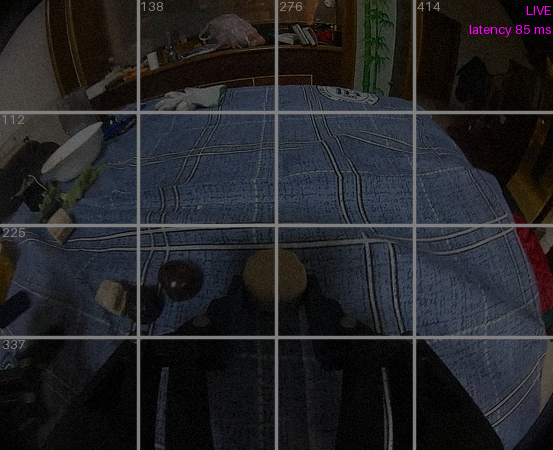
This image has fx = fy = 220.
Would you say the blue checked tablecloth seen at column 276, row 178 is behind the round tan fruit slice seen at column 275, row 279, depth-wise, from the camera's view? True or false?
True

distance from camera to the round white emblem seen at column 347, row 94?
342 mm

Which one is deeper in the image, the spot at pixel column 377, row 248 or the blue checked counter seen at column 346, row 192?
The blue checked counter seen at column 346, row 192

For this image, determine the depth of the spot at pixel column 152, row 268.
137 mm

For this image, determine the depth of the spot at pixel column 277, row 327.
112 mm

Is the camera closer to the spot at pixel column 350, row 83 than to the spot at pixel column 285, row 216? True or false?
False

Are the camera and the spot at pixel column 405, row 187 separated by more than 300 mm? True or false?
False

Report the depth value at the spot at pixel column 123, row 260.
139 mm

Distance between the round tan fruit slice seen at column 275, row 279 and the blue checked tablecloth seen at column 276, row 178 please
106 mm

